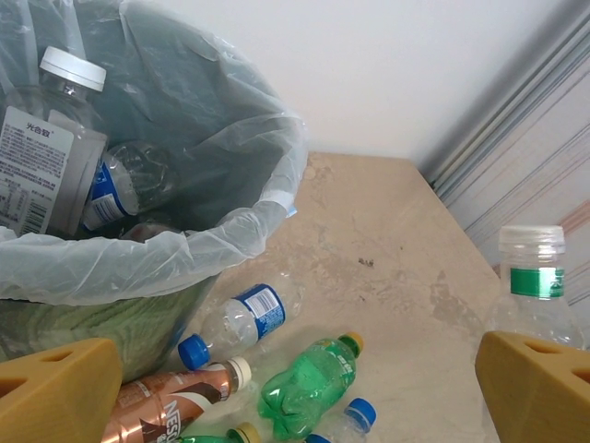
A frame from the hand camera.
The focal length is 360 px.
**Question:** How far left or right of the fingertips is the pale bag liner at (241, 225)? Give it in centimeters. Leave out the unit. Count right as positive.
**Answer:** -2.6

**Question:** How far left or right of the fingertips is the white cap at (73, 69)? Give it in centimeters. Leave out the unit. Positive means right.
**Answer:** -15.5

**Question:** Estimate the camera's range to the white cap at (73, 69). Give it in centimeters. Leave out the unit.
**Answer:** 24.9

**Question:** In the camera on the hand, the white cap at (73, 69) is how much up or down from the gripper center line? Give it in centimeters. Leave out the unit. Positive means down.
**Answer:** -5.7

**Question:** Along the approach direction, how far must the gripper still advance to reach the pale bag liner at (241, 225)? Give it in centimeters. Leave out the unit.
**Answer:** 8.7

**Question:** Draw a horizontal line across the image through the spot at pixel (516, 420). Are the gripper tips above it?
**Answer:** yes

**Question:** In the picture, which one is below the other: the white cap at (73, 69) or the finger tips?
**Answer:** the finger tips

